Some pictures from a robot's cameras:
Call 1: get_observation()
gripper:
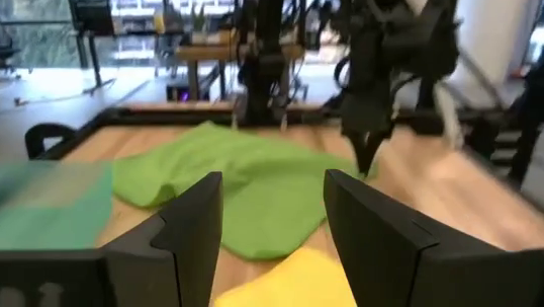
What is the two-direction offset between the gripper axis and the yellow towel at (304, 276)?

52 millimetres to the right / 191 millimetres down.

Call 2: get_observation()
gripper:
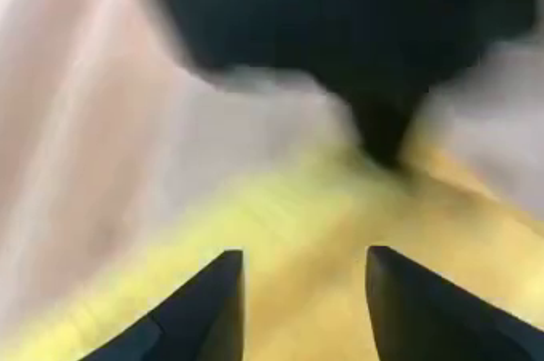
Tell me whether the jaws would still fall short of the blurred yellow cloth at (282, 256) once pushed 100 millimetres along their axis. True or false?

False.

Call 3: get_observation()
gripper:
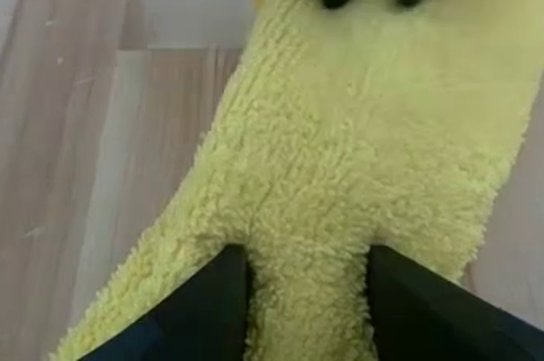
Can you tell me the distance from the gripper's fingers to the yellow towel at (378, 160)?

29 millimetres.

